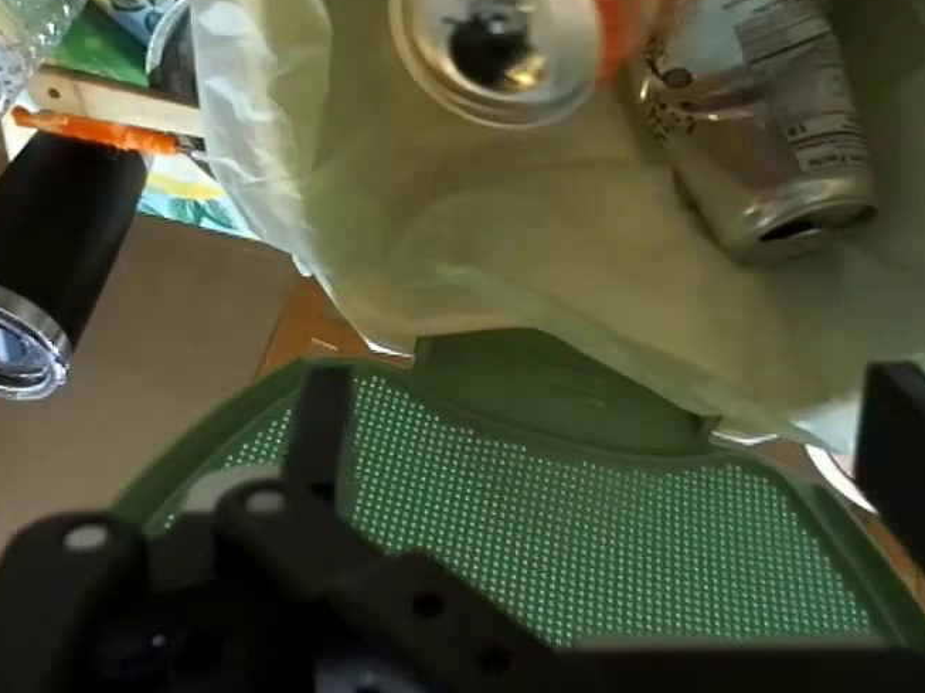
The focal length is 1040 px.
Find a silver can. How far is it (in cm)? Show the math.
Location: (744, 98)
Endpoints: (662, 147), (840, 57)
Size in the image = √((840 - 662)² + (147 - 57)²) = 199 px
Real size ≈ 7.1 cm
Depth = focal length × real size / size in the image = 1040 × 7.1 / 199 = 37.1 cm
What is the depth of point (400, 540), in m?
0.325
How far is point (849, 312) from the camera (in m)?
0.373
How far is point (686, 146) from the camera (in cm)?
39.7
